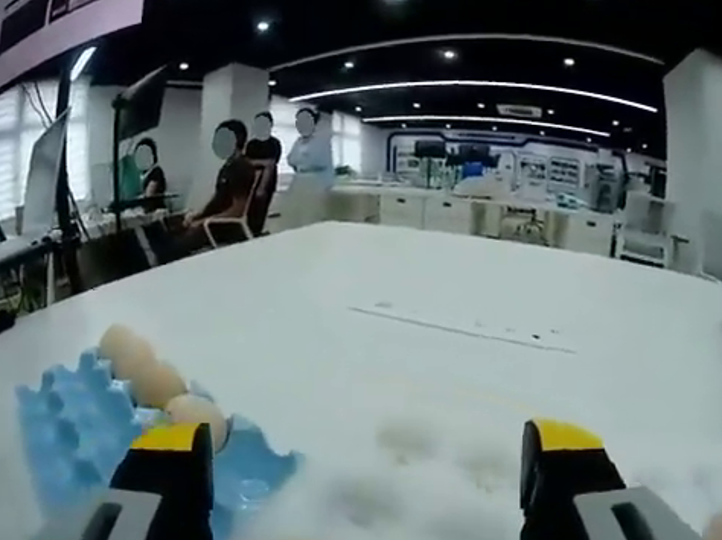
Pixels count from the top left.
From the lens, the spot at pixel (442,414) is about 8.8in away.
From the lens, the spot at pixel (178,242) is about 72.1in away.
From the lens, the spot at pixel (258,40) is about 129.1in away.
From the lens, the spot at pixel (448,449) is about 7.4in away.
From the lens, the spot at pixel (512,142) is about 194.1in away.
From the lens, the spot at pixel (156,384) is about 6.6in away.
